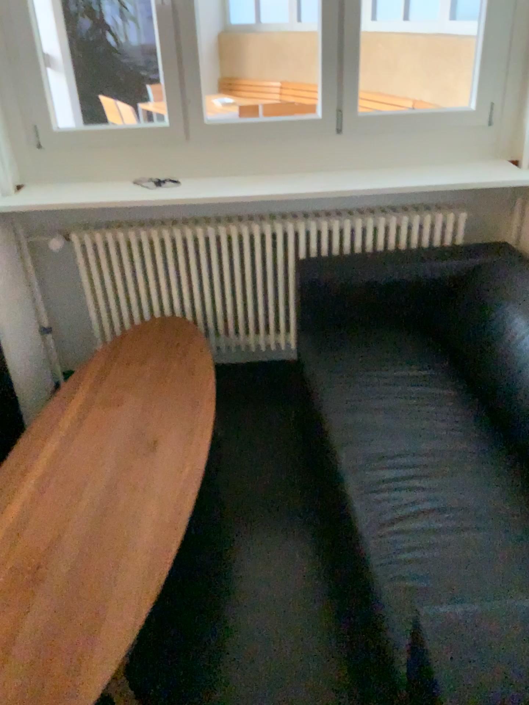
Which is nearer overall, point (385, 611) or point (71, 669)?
point (71, 669)

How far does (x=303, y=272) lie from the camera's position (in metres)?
2.22

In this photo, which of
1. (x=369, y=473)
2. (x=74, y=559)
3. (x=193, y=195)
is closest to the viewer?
(x=74, y=559)

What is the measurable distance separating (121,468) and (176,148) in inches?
55.8

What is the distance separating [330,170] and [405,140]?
0.33 meters

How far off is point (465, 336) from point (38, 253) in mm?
1758

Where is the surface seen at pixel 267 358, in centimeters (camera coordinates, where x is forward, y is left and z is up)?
(276, -2, -6)

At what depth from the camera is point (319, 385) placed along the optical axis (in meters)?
2.01

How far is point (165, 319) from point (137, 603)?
1.40m

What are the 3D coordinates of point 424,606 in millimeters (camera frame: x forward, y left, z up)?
(1202, -328, -531)

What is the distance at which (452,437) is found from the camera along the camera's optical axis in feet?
5.60

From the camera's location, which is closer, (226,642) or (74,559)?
(74,559)

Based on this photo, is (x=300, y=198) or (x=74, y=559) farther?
(x=300, y=198)

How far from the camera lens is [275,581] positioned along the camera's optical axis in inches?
70.4

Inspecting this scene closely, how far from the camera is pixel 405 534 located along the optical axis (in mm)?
1380

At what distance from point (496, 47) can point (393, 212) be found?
79 cm

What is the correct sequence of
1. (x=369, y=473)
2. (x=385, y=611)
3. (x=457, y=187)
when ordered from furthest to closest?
(x=457, y=187)
(x=369, y=473)
(x=385, y=611)

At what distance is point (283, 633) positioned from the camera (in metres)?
1.63

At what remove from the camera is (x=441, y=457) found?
162cm

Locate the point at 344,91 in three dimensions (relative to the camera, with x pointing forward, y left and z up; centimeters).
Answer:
(234, -32, 100)

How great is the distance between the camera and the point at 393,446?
1663 mm

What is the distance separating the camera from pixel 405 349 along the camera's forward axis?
215 centimetres

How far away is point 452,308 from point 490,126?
0.82 metres
